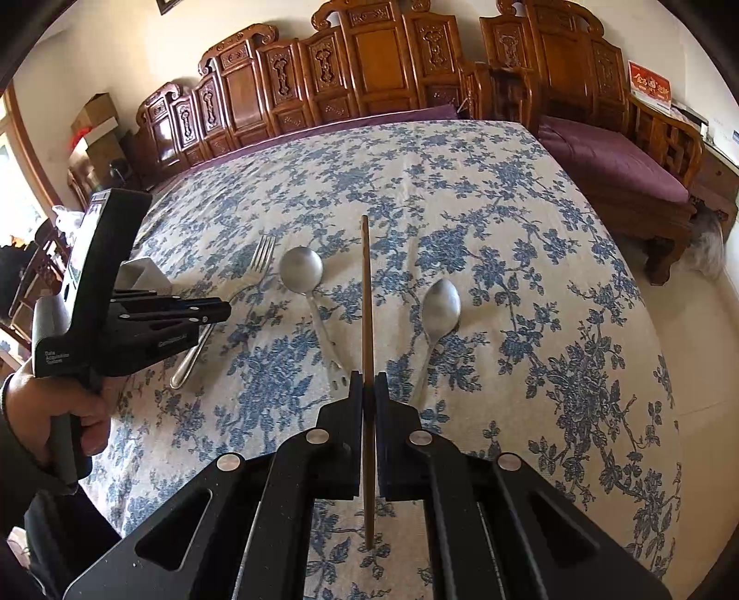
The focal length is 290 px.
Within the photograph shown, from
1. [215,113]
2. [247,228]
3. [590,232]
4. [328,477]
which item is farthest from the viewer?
[215,113]

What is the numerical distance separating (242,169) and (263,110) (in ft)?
2.871

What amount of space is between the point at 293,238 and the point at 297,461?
0.284 meters

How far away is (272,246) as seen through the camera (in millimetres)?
317

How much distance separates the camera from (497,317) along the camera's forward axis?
19.9cm

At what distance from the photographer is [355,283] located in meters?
0.250

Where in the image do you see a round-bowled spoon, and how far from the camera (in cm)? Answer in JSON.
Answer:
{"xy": [301, 270], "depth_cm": 26.6}

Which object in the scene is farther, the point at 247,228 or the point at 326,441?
the point at 247,228

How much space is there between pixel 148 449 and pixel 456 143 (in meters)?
0.593

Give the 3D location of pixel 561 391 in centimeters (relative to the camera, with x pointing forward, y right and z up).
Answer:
(15.3, 13.0, -5.3)

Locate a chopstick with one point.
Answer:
(366,296)

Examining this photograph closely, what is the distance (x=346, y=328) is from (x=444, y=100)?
117.8 cm

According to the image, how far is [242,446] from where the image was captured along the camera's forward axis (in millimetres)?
176

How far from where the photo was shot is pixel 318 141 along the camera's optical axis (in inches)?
21.65

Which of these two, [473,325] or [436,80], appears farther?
[436,80]

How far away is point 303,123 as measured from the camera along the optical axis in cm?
111.0

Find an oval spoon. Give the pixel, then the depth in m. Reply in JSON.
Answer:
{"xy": [441, 305], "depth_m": 0.206}

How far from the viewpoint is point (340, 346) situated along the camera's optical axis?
212mm

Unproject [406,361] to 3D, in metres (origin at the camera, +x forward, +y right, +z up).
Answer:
(0.194, 0.027, -0.035)

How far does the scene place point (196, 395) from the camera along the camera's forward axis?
0.688 feet
